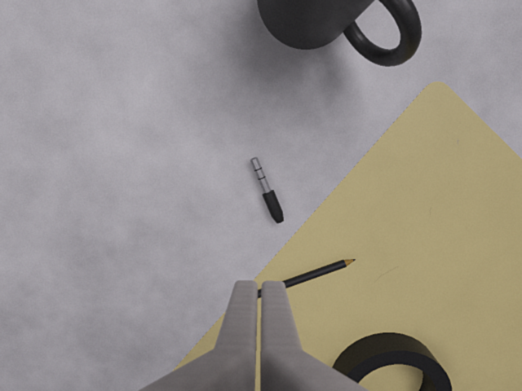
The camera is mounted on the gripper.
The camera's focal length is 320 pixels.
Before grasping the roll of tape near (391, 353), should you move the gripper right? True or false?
true
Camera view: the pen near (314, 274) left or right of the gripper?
right
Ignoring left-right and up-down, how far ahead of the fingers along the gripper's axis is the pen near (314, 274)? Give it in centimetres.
16.5
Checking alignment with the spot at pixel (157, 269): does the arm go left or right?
left
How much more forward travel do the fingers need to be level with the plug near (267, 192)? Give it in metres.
0.162
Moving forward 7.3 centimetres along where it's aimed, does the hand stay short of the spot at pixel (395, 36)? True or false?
true
